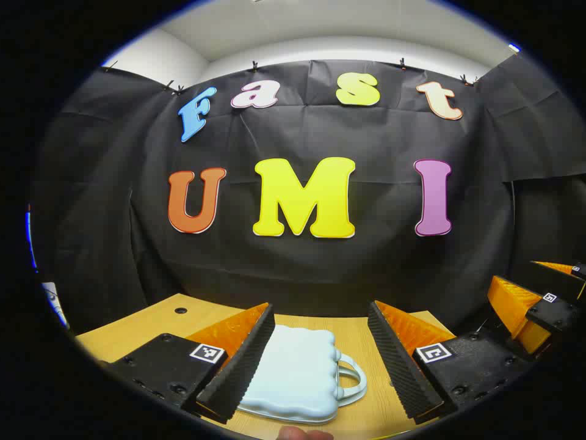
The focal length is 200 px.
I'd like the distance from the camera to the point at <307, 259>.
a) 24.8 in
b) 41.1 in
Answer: a
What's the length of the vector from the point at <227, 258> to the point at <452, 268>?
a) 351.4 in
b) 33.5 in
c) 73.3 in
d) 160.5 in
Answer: b
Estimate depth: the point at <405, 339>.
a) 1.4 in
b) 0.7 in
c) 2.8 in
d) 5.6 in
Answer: c
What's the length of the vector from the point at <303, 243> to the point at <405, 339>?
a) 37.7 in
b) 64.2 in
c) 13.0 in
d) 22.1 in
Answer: d
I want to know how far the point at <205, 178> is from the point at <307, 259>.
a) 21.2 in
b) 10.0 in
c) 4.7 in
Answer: a
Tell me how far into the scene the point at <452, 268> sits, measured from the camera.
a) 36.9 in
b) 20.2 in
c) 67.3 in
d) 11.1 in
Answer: b
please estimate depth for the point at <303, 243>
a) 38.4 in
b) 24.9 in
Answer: b
